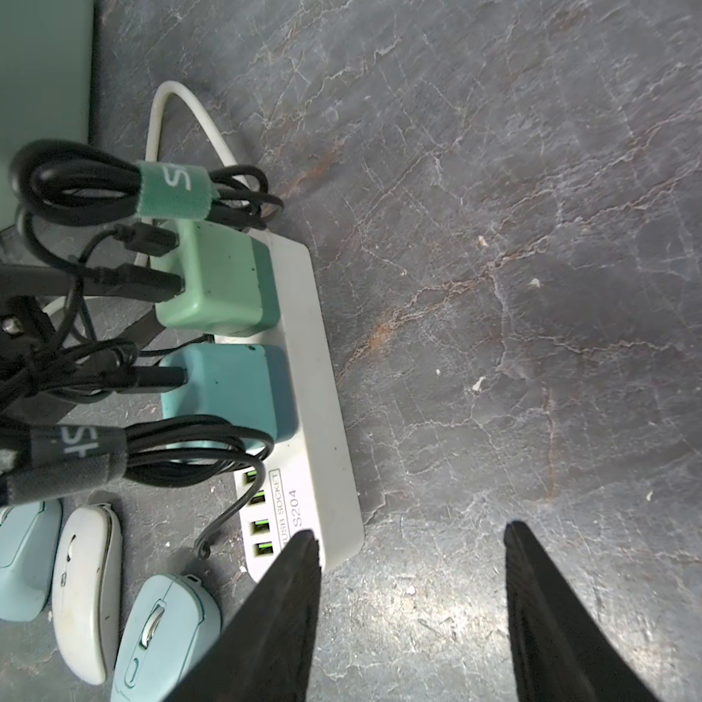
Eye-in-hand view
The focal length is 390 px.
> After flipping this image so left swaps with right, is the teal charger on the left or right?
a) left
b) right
b
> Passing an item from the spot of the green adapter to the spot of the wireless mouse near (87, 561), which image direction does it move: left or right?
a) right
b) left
b
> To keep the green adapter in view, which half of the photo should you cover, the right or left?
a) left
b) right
b
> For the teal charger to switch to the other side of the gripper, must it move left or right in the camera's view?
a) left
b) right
b
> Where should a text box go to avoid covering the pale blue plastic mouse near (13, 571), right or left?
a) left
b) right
b
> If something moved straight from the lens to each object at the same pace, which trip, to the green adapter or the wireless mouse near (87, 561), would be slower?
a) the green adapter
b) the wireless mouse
b
